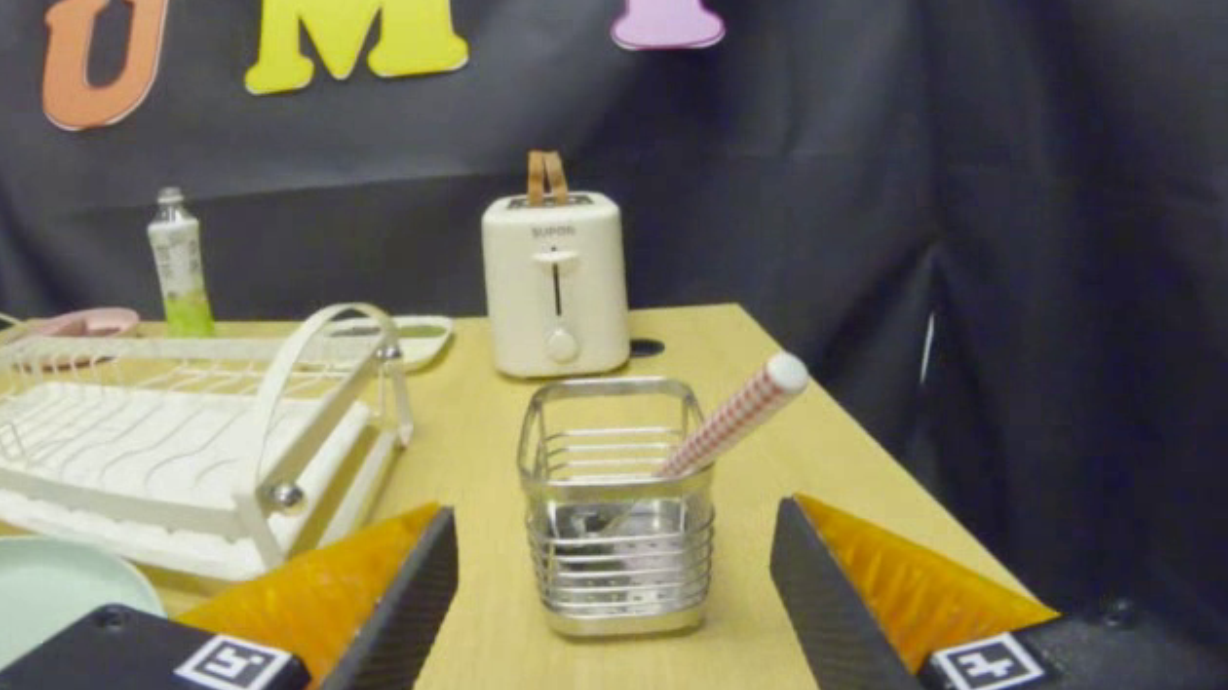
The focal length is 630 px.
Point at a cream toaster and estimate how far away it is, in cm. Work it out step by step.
Location: (556, 295)
Edges: (484, 269), (622, 258)
Size in the image = sqrt((622 - 484)**2 + (269 - 258)**2) = 138 px
Physical size ~ 11.9 cm
Distance from the camera = focal length * physical size / size in the image = 630 * 11.9 / 138 = 54.3 cm
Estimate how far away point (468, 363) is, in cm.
59.4
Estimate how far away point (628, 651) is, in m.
0.21
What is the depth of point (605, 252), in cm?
53.1
